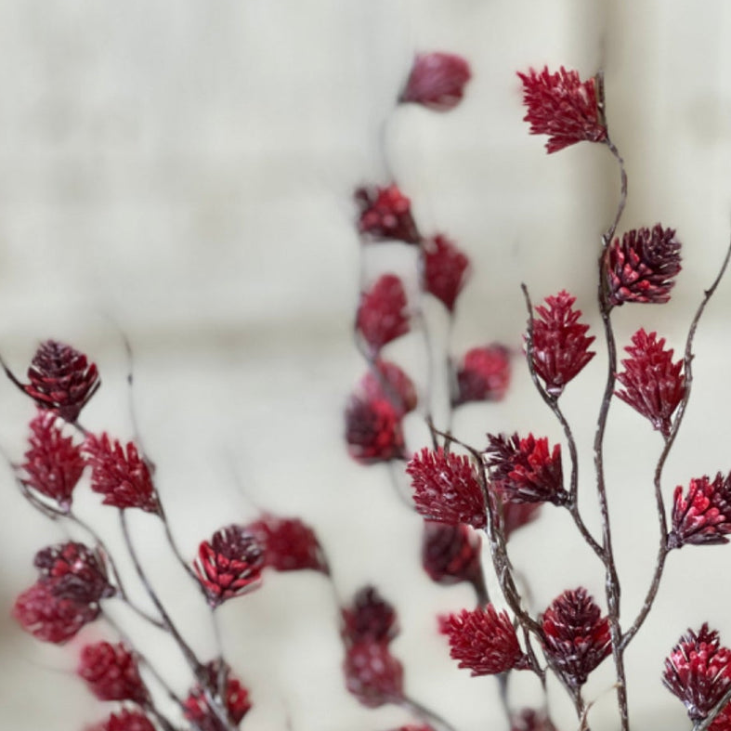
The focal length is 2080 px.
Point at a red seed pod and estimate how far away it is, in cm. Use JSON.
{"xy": [651, 380], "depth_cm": 47.9}
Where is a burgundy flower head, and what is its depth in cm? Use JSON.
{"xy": [559, 343], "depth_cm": 47.7}
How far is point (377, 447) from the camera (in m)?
0.57
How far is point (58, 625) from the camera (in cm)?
54.9
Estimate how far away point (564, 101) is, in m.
0.47
